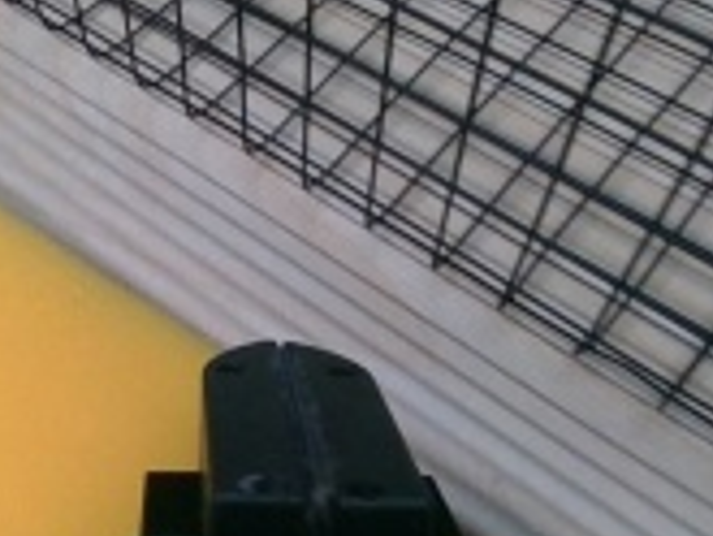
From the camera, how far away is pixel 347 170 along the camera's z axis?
0.560ft

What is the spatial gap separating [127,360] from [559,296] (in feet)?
0.23

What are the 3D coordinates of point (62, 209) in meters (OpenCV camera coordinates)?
(-0.052, -0.011, 0.163)

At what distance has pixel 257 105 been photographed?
17.9cm

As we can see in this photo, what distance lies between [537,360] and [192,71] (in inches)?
3.35

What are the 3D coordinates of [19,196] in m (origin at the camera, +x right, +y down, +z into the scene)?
(-0.061, -0.013, 0.164)

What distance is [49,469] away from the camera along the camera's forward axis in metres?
0.13

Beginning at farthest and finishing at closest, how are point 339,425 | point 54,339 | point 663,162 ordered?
point 663,162 → point 54,339 → point 339,425

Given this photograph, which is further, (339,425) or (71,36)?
(71,36)

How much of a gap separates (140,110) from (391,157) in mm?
48

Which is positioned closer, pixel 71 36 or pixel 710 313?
pixel 710 313

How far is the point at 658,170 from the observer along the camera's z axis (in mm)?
171

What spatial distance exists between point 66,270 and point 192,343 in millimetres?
27

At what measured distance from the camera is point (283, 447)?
3.25 inches

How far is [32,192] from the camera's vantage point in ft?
0.54

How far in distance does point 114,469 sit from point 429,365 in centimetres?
5.2

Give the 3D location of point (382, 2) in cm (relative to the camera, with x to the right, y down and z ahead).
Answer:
(0.4, -5.2, 19.3)

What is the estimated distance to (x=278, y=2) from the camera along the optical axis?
7.61 inches

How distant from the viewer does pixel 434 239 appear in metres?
0.16

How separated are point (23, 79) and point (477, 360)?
10.3cm

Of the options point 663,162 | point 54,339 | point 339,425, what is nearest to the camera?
point 339,425

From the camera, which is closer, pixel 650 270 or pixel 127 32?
pixel 650 270

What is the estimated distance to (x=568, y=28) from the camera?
191 millimetres
